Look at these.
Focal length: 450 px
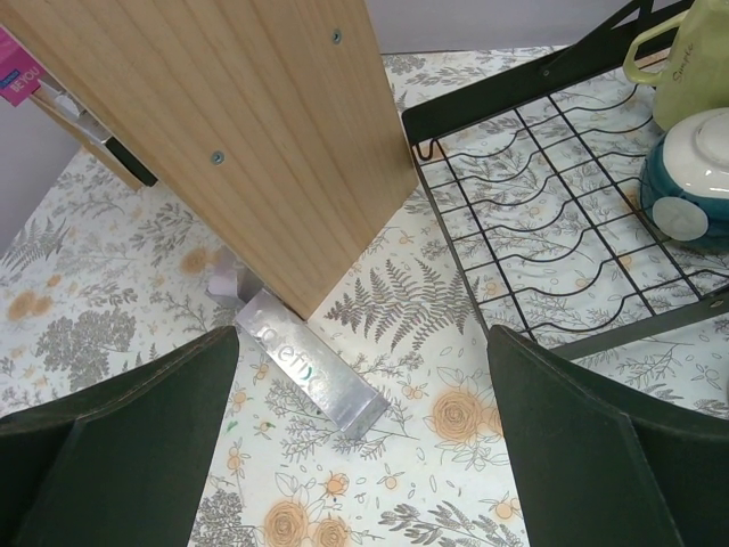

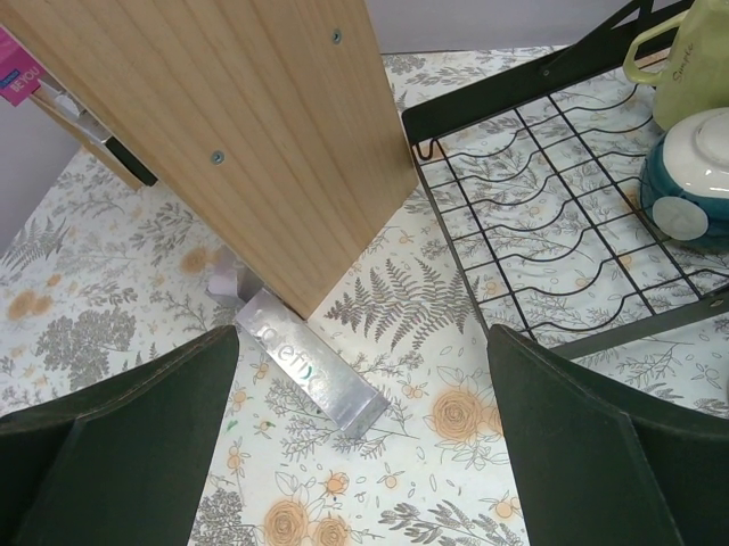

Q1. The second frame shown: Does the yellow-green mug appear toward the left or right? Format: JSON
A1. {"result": "right"}

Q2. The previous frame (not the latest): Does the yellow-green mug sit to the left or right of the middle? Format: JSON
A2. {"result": "right"}

